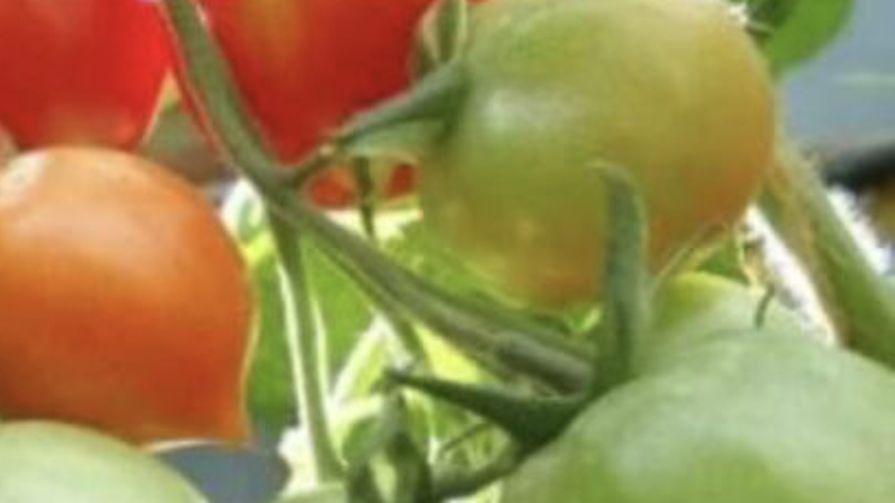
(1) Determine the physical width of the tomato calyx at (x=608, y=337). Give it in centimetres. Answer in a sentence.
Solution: To grasp the tomato calyx at (x=608, y=337), the gripper must open about 3 centimetres.
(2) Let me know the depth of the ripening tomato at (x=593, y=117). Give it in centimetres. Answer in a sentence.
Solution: The distance between the lens and the ripening tomato at (x=593, y=117) is 72 centimetres.
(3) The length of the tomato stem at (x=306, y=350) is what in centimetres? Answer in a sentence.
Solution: At full length, the tomato stem at (x=306, y=350) measures close to 4 centimetres.
